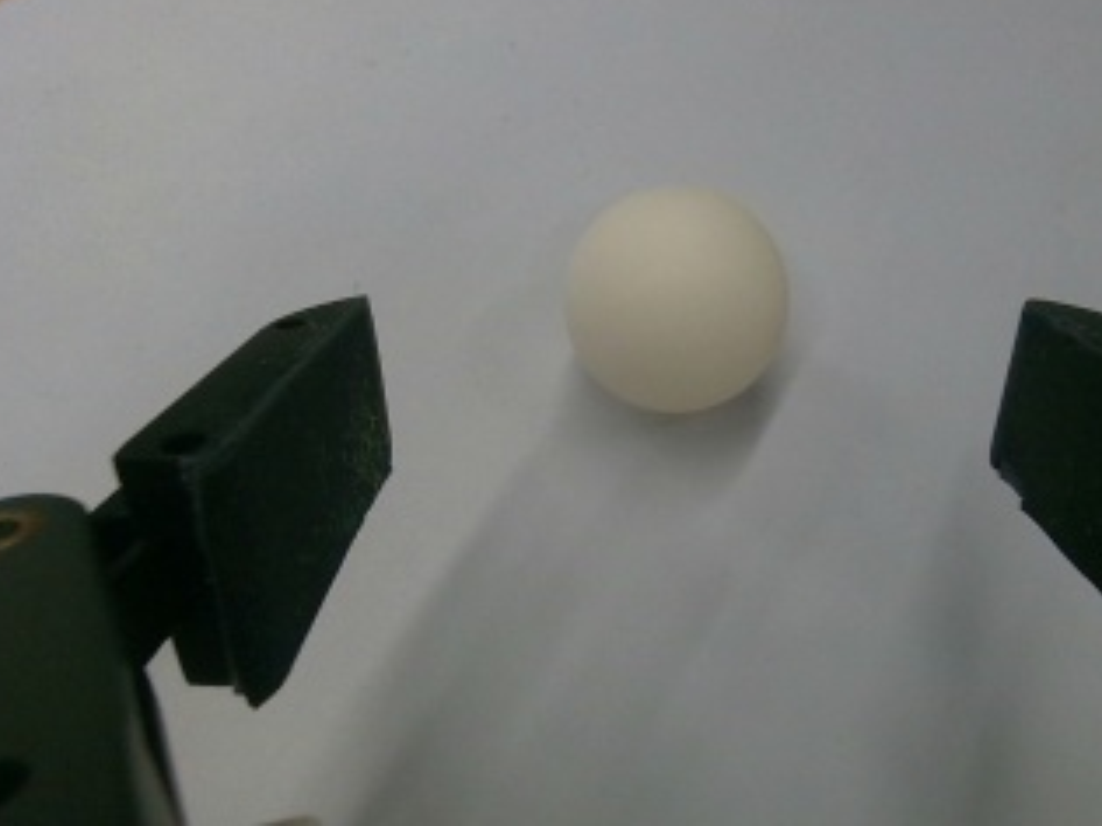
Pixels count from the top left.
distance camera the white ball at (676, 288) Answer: ~11.8 cm.
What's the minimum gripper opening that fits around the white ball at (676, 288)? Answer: ~3.6 cm.
